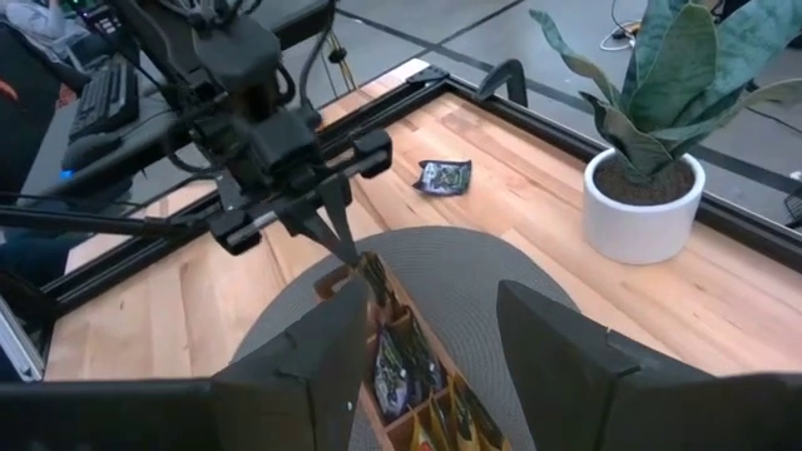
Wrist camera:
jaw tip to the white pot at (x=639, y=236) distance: 12.8 in
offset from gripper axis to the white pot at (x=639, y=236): right: 8.1 in / down: 3.0 in
